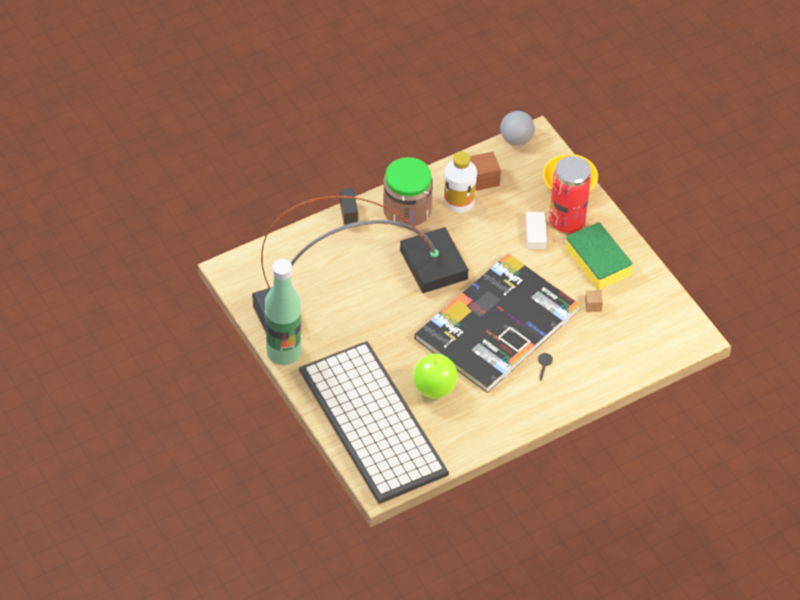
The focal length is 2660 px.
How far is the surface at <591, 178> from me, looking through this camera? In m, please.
4.77 meters

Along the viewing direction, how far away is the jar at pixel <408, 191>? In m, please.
4.63 meters

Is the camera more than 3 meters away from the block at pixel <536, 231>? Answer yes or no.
yes

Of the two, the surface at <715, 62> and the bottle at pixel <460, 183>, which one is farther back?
the surface at <715, 62>

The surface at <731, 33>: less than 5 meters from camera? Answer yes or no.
no

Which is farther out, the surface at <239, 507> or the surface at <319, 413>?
the surface at <239, 507>

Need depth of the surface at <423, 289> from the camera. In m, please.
4.60 meters

